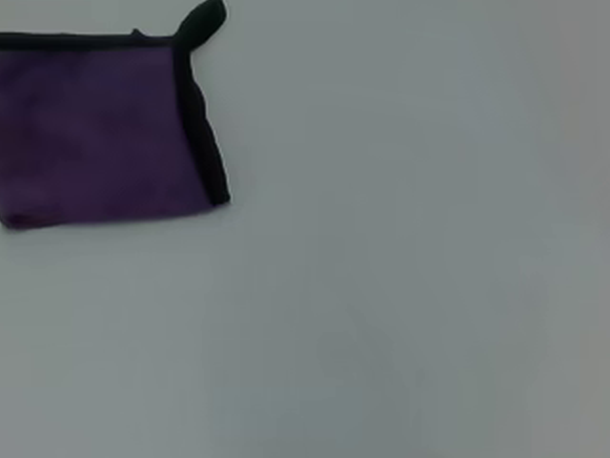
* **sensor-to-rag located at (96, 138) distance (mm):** 572
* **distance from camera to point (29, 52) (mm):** 596
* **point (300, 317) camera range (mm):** 535
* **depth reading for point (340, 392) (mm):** 516
